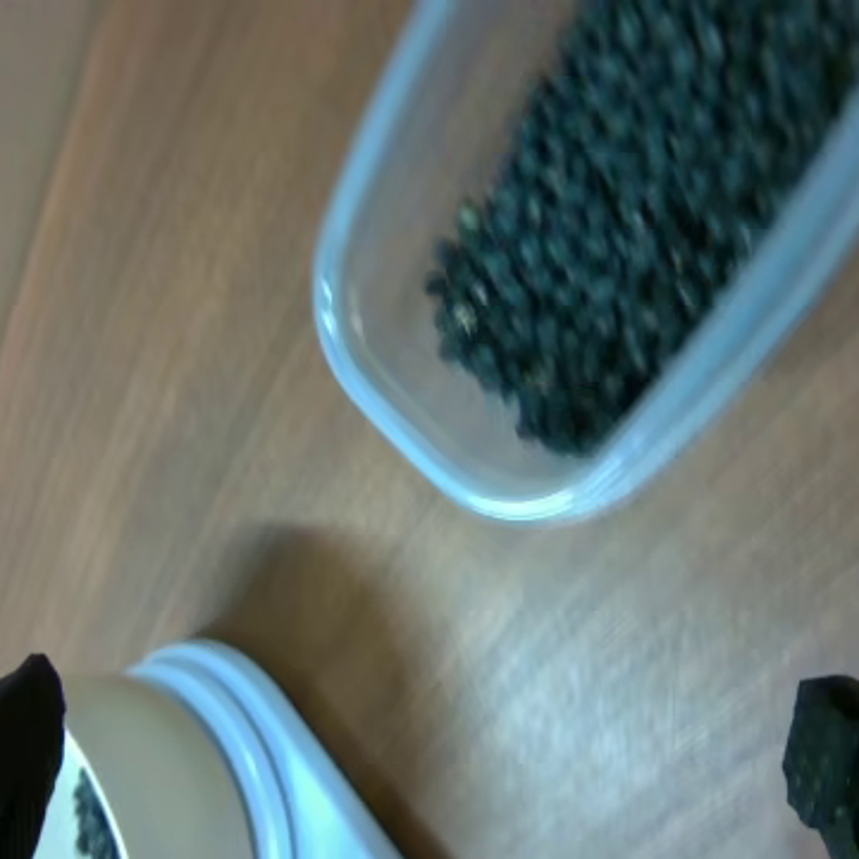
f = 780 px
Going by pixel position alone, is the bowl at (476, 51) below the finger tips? No.
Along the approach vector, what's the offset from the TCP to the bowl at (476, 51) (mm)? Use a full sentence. Along where the gripper points, the separation between its tips and the bowl is 160 mm.
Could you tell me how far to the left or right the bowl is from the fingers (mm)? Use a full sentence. The left/right displacement of the bowl relative to the tool tip is 9 mm right.
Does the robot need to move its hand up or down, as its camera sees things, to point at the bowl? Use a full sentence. To aim directly at the bowl, the end effector must shift, in its own camera frame, up.
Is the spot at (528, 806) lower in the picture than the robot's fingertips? Yes.
